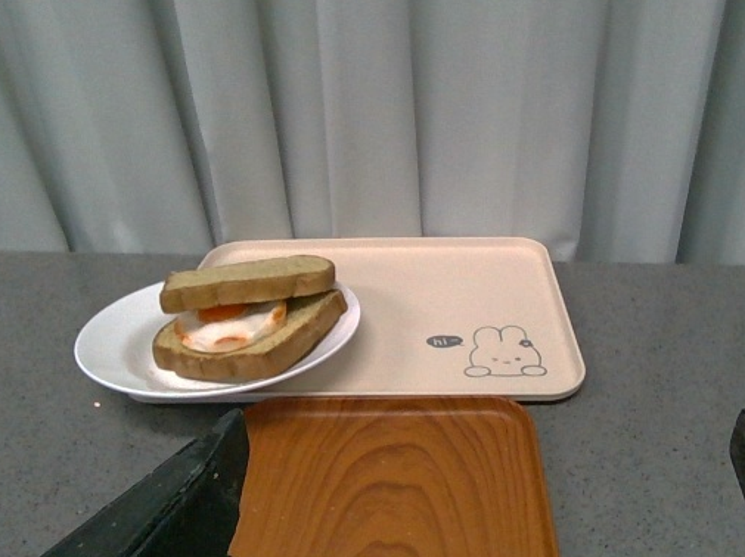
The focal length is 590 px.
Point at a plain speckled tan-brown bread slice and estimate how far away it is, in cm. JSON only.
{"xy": [286, 277], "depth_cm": 46.6}
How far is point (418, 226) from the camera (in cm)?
66.5
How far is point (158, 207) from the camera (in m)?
0.66
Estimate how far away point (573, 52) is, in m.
0.55
